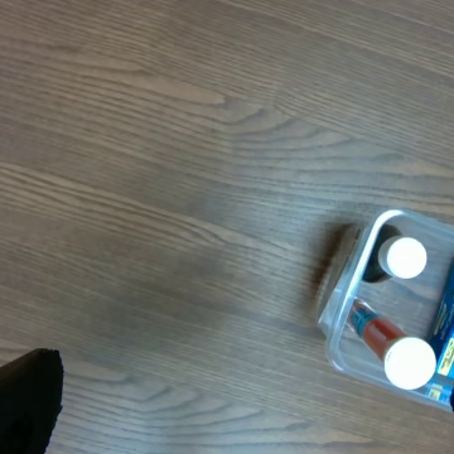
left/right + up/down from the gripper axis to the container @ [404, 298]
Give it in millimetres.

right by 148 mm and down by 172 mm

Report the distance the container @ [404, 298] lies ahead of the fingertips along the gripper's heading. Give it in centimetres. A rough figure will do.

approximately 27 cm

